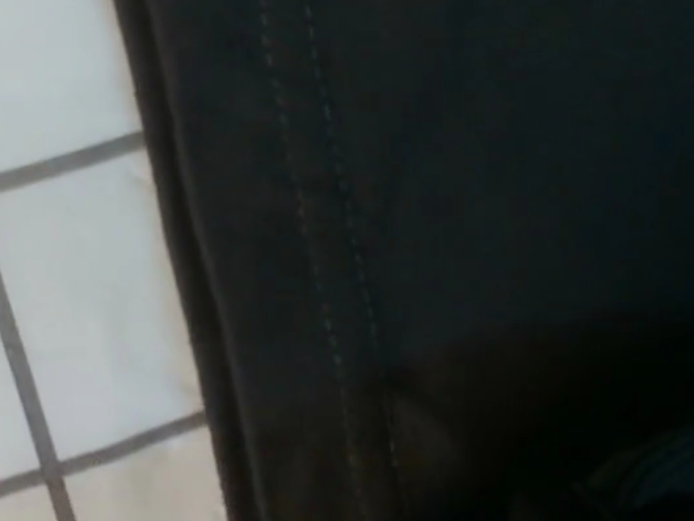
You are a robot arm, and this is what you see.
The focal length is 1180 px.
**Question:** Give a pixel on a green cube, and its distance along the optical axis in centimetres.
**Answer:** This photo doesn't show any green cube.

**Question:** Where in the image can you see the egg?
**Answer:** I'd need a view that shows the egg, and this one doesn't.

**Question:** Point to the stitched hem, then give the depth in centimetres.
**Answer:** <301, 169>, 15.2 centimetres

